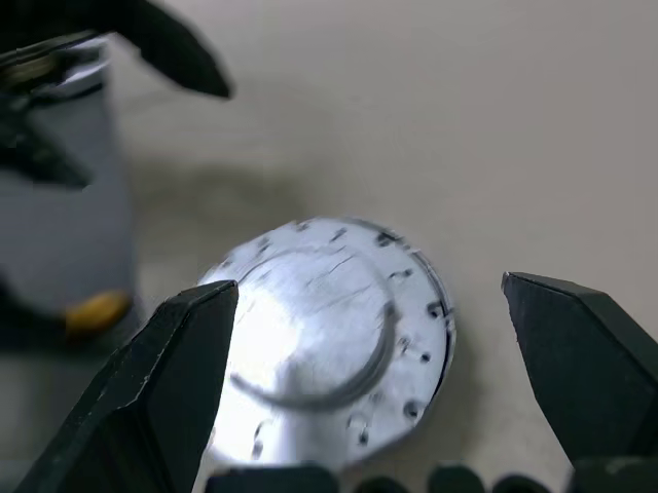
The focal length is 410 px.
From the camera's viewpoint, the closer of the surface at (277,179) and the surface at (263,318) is the surface at (263,318).
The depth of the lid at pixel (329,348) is 13.2 cm.
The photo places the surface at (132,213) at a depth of 22.1 cm.
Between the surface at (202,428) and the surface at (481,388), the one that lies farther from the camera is the surface at (481,388).
